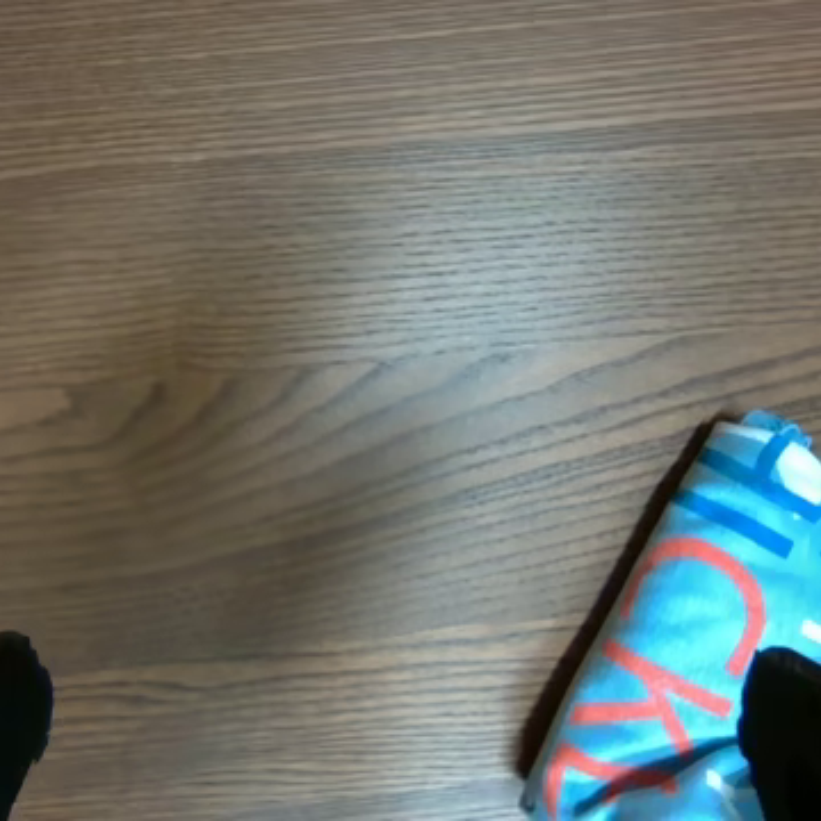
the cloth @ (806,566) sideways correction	Right 6.5 in.
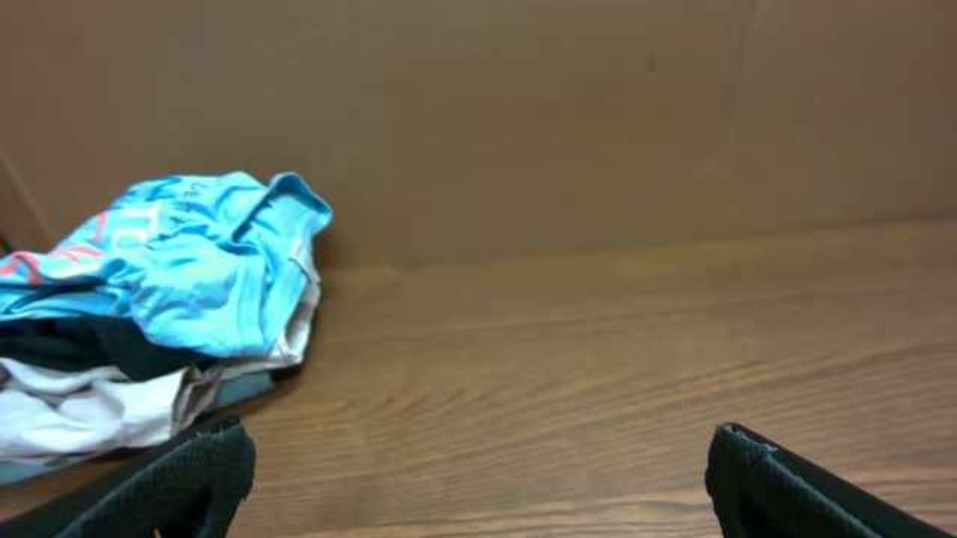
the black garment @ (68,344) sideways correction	Left 12.1 in.
